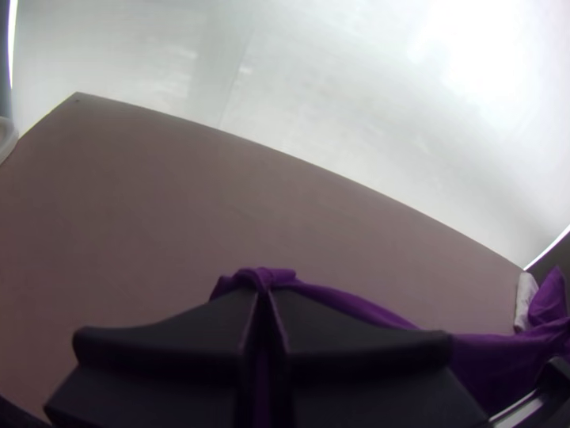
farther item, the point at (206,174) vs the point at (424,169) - The point at (424,169).
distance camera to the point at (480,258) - 47cm.
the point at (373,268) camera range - 31cm.
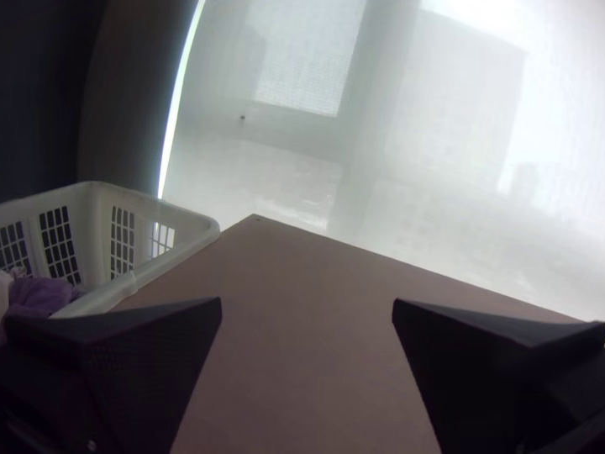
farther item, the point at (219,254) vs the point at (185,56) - The point at (185,56).
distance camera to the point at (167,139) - 78cm.
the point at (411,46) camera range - 54cm.
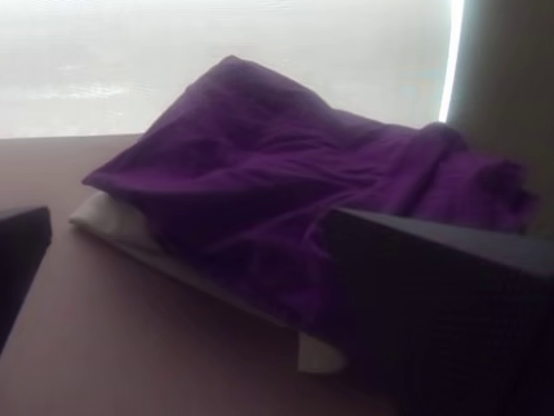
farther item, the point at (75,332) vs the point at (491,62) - The point at (491,62).
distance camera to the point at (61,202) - 41cm.
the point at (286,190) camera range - 29cm.
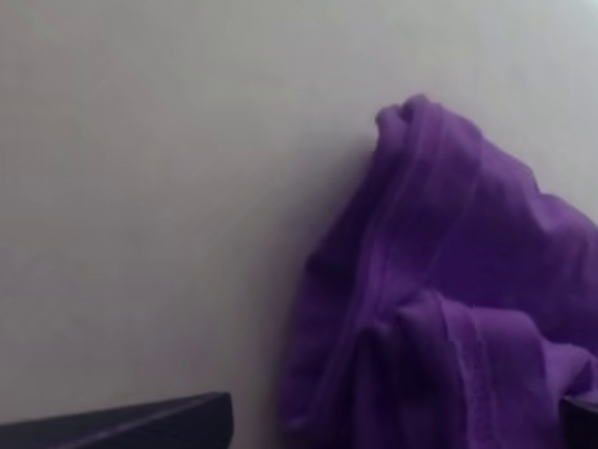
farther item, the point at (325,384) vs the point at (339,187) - The point at (339,187).
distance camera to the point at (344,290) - 13cm.
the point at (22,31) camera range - 13cm.
